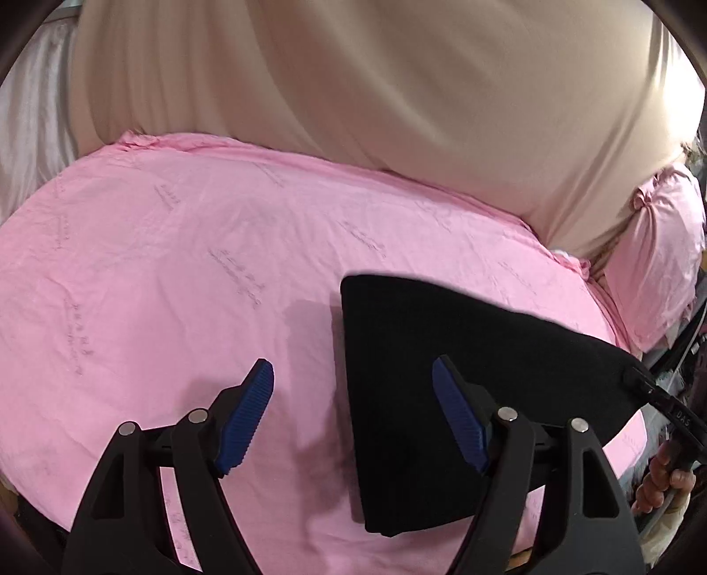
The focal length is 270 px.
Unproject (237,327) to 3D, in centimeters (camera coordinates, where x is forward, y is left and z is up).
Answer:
(25.8, 12.2, -4.0)

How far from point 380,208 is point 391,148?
0.421ft

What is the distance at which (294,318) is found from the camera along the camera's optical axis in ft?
0.937

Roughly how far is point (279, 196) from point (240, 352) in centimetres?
28.3

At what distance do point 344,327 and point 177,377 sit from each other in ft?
0.584

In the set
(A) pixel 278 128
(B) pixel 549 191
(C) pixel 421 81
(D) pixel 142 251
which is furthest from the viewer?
(B) pixel 549 191

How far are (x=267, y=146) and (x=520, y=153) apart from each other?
20.78 inches

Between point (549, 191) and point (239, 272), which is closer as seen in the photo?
point (239, 272)

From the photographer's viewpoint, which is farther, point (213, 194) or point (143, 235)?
point (213, 194)

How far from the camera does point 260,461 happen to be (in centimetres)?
17.9

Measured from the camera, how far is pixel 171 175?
0.374m

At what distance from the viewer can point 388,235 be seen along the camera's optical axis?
0.436 m

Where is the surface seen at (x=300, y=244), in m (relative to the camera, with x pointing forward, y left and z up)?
(0.361, 0.076, 0.059)

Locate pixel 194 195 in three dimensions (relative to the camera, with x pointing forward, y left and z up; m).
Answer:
(0.361, 0.260, 0.149)

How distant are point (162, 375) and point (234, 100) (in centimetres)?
47.6

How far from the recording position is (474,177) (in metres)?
0.510

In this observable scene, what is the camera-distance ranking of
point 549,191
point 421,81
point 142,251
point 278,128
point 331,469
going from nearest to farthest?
point 331,469 < point 142,251 < point 421,81 < point 278,128 < point 549,191

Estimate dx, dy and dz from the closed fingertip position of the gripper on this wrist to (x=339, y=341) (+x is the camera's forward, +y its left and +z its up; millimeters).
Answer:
(152, 17, -22)

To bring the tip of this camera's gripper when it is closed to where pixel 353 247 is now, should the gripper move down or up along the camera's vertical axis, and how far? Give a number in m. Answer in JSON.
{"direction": "up", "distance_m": 0.094}

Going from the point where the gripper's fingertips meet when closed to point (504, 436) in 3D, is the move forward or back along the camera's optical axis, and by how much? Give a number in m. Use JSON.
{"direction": "back", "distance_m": 0.066}

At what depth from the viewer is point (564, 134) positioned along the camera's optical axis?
0.365 meters

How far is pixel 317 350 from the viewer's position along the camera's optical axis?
27.0 cm

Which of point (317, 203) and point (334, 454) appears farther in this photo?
point (317, 203)

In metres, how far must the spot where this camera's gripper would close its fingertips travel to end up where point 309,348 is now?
0.149

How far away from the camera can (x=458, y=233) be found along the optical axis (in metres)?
0.520

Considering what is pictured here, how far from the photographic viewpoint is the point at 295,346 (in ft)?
0.872

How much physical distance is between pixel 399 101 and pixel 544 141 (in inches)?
12.47
